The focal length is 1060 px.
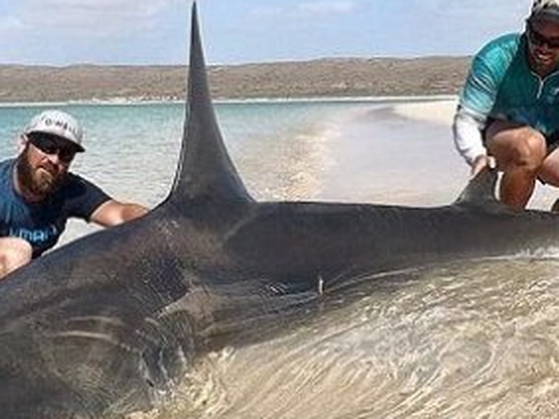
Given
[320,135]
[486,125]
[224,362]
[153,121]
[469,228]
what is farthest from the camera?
[153,121]

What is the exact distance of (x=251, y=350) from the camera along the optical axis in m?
3.93

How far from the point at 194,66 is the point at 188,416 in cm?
138

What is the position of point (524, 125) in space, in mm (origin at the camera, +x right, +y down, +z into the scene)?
(1466, -502, 6339)

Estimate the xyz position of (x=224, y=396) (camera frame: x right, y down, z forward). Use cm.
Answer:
(-19, 64, 364)

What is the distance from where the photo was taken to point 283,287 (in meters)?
4.16

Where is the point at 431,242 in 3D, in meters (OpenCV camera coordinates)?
(0.66, 0.14, 4.63)

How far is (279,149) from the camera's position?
2071cm

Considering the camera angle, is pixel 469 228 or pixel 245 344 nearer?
pixel 245 344

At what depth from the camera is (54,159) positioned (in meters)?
5.43

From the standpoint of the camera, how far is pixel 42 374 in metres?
3.47

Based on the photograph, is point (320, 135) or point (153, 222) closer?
point (153, 222)

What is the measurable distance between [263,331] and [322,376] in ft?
1.44

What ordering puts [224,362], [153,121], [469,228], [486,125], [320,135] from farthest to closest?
[153,121], [320,135], [486,125], [469,228], [224,362]

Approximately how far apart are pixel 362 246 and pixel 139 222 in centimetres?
99

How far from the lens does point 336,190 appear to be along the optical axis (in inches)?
417

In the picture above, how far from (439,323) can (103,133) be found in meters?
29.9

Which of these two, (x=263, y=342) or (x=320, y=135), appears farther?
(x=320, y=135)

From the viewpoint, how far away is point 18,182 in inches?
225

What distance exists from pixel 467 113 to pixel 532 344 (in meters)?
2.67

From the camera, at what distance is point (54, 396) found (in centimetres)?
345

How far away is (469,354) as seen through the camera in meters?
3.59

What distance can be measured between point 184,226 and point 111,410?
82 cm
